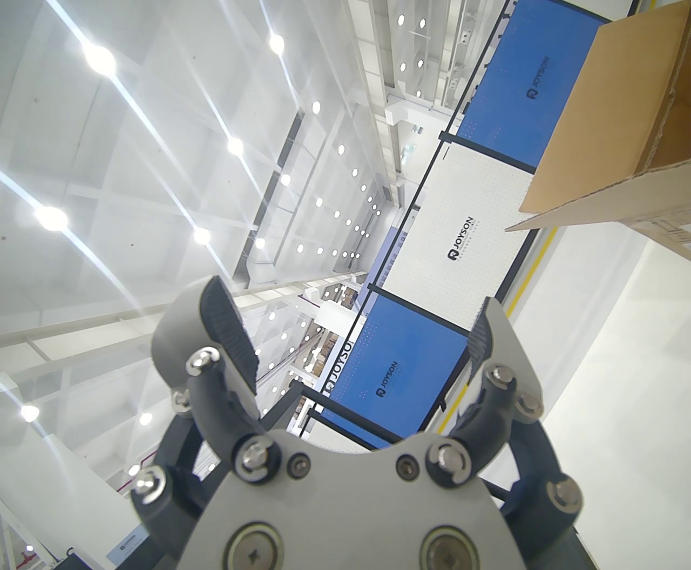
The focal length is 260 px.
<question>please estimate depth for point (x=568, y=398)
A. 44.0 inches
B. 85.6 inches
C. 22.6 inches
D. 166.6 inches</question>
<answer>A</answer>
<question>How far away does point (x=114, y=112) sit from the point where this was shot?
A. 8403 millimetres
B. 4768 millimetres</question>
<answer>B</answer>
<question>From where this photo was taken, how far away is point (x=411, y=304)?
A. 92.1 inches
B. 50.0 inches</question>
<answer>A</answer>
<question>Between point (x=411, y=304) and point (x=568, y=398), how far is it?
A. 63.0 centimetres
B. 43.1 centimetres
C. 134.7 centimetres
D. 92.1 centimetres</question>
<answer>C</answer>
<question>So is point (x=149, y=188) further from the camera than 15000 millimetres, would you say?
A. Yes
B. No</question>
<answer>B</answer>
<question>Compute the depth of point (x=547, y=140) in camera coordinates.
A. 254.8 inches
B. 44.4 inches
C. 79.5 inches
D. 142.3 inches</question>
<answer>C</answer>
